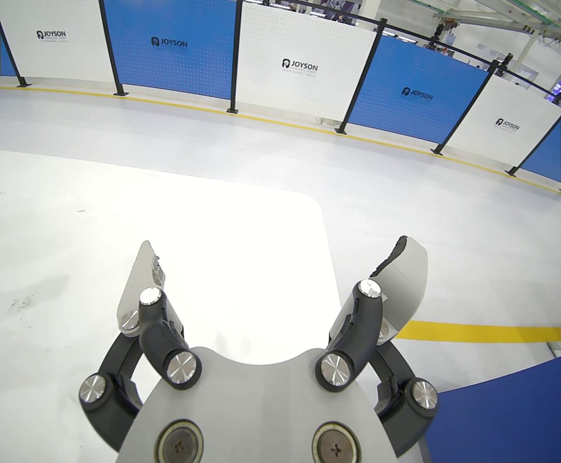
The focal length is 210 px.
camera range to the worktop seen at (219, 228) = 0.37 metres
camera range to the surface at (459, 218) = 1.77 metres
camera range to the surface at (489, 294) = 1.25 metres
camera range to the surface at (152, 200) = 0.39 metres
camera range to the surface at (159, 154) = 1.68 metres
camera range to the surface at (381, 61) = 2.00 metres
